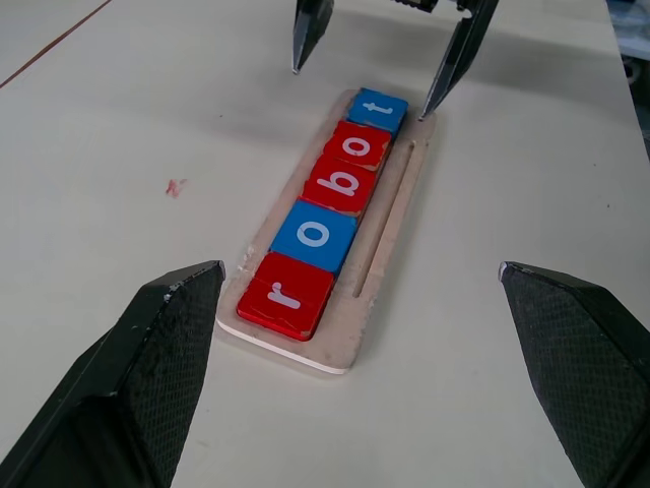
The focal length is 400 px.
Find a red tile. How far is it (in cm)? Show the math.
Pixel: (285, 297)
Edge pixels: (251, 281), (322, 309)
Span in the image = sqrt((322 - 251)**2 + (309 - 281)**2) = 76 px
Actual span ~ 3.1 cm
Distance = focal length * actual span / span in the image = 400 * 3.1 / 76 = 16.3 cm
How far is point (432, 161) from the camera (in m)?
0.223
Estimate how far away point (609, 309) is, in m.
0.069
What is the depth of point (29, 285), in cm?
16.0
